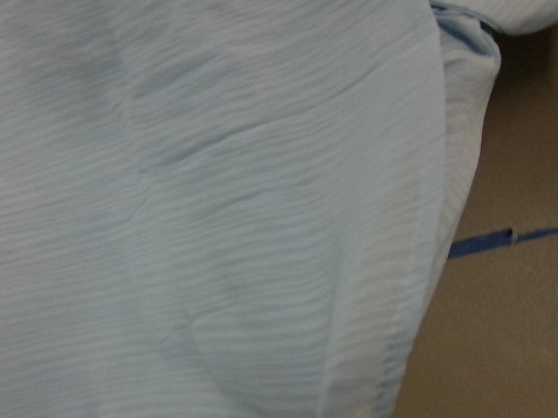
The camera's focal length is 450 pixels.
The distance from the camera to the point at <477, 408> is 28 centimeters.
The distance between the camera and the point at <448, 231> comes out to 21 centimeters.
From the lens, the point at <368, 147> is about 23 centimeters away.
